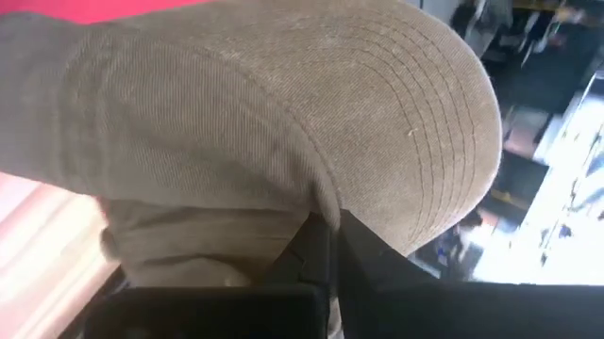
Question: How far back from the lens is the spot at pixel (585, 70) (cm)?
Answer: The camera is 289.1 centimeters from the spot at pixel (585, 70).

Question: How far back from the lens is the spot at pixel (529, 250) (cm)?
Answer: The camera is 283.9 centimeters from the spot at pixel (529, 250).

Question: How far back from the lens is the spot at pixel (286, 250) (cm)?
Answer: The camera is 7.2 centimeters from the spot at pixel (286, 250).

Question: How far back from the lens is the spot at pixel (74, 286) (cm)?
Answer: The camera is 32.1 centimeters from the spot at pixel (74, 286).

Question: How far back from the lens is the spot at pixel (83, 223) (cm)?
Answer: The camera is 29.6 centimeters from the spot at pixel (83, 223).

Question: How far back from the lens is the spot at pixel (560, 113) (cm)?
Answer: The camera is 289.8 centimeters from the spot at pixel (560, 113).

